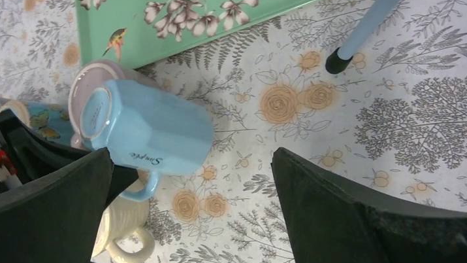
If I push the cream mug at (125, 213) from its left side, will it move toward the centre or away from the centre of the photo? toward the centre
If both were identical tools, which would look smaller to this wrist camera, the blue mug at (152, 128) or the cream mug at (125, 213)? the cream mug
